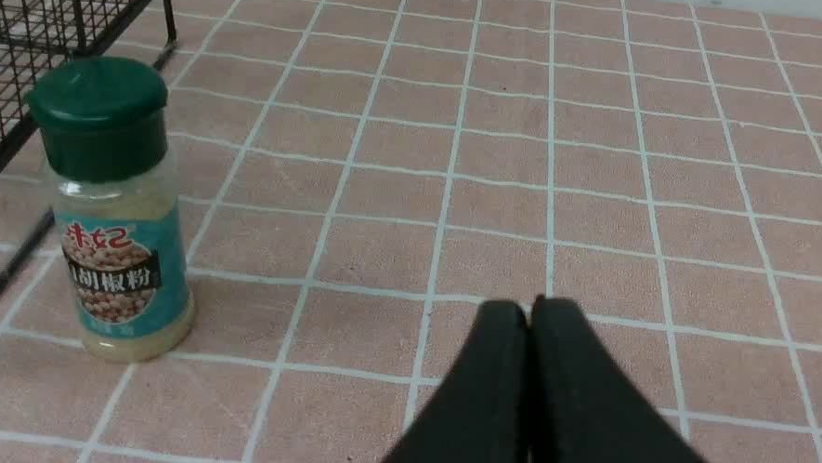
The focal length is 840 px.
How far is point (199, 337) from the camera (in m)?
0.309
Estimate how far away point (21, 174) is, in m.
0.368
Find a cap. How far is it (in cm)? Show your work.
Location: (97, 99)
Edges: (97, 57), (97, 181)
Span in pixels = 181 - 57 = 124 px
Actual span ≈ 3.8 cm
Distance = focal length × actual span / span in pixels = 840 × 3.8 / 124 = 25.7 cm
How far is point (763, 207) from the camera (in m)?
0.411
